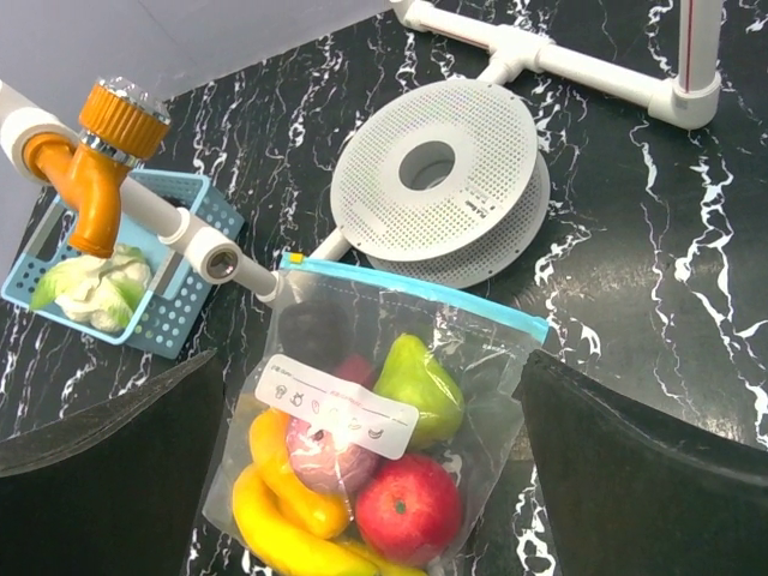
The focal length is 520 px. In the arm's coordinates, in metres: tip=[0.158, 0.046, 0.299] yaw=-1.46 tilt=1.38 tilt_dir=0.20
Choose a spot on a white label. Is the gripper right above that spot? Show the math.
White label: at (322, 399)
Spot straight below the gripper: (547, 484)
Offset right in the image ≈ -0.129 m
Offset up in the image ≈ 0.056 m
Image right, in the arm's axes = (cos(yaw), sin(yaw)) = (cos(-1.46), sin(-1.46)) = (0.111, -0.994)
Image up, in the arm's axes = (-sin(yaw), cos(yaw)) = (0.994, 0.111)
Move = offset right × image right + offset up × image up = -0.129 × (0.111, -0.994) + 0.056 × (0.994, 0.111) = (0.041, 0.134) m
Target = tip + move = (0.158, 0.046) + (0.041, 0.134) = (0.199, 0.180) m
Length of the move = √(0.041² + 0.134²) = 0.140 m
Lined up (within 0.02 m)? 0.140 ≥ 0.02, so no
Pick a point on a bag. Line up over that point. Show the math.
Bag: at (375, 426)
Spot straight below the gripper: (547, 484)
Offset right in the image ≈ -0.092 m
Offset up in the image ≈ 0.033 m
Image right, in the arm's axes = (cos(yaw), sin(yaw)) = (cos(-1.46), sin(-1.46)) = (0.111, -0.994)
Image up, in the arm's axes = (-sin(yaw), cos(yaw)) = (0.994, 0.111)
Move = offset right × image right + offset up × image up = -0.092 × (0.111, -0.994) + 0.033 × (0.994, 0.111) = (0.023, 0.095) m
Target = tip + move = (0.158, 0.046) + (0.023, 0.095) = (0.181, 0.141) m
Length of the move = √(0.023² + 0.095²) = 0.098 m
Lined up already (within 0.02 m)? 0.098 ≥ 0.02, so no
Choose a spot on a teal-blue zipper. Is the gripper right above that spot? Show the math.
Teal-blue zipper: at (427, 291)
Spot straight below the gripper: (547, 484)
Offset right in the image ≈ -0.058 m
Offset up in the image ≈ 0.143 m
Image right, in the arm's axes = (cos(yaw), sin(yaw)) = (cos(-1.46), sin(-1.46)) = (0.111, -0.994)
Image up, in the arm's axes = (-sin(yaw), cos(yaw)) = (0.994, 0.111)
Move = offset right × image right + offset up × image up = -0.058 × (0.111, -0.994) + 0.143 × (0.994, 0.111) = (0.136, 0.074) m
Target = tip + move = (0.158, 0.046) + (0.136, 0.074) = (0.294, 0.120) m
Length of the move = √(0.136² + 0.074²) = 0.155 m
Lined up (within 0.02 m)? 0.155 ≥ 0.02, so no
